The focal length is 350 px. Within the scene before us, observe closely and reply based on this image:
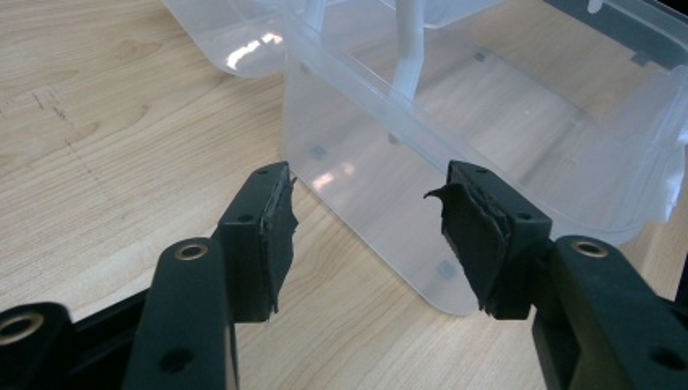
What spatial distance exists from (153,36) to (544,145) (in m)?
0.36

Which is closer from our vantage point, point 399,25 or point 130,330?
point 130,330

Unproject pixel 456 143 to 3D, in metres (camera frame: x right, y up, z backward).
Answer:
(0.044, 0.020, -0.139)

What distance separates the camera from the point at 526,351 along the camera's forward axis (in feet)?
0.67

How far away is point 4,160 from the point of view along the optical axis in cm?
20.6

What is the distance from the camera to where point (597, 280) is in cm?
6.3

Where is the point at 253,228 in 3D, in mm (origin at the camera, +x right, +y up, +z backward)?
(-20, -7, -77)

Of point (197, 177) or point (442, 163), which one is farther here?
point (197, 177)

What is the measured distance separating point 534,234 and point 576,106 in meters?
0.38

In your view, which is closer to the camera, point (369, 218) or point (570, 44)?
point (369, 218)

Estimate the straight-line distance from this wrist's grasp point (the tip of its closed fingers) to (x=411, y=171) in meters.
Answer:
0.06

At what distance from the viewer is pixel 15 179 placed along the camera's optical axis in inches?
7.88

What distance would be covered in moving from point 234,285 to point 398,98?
0.331 ft

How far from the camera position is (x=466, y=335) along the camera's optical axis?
202 millimetres

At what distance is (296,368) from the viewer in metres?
0.17

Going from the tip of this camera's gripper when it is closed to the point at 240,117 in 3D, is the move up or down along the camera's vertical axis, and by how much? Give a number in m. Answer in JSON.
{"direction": "up", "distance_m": 0.053}

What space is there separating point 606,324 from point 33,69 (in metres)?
0.34

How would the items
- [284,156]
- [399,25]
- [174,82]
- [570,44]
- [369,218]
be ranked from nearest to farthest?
1. [399,25]
2. [369,218]
3. [284,156]
4. [174,82]
5. [570,44]

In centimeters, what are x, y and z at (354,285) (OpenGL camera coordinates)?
(0.6, -5.3, -20.6)

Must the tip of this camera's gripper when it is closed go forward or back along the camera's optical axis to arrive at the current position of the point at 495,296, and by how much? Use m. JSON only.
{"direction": "back", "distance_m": 0.025}

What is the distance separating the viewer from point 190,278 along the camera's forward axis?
66mm

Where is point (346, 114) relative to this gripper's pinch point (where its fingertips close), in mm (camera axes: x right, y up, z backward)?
(-3, 36, -70)

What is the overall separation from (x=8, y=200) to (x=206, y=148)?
108 mm

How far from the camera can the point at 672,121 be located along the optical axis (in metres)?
0.20

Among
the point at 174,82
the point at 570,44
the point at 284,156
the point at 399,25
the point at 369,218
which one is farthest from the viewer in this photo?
the point at 570,44

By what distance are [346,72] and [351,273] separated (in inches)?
4.51

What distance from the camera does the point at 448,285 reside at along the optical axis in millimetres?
216
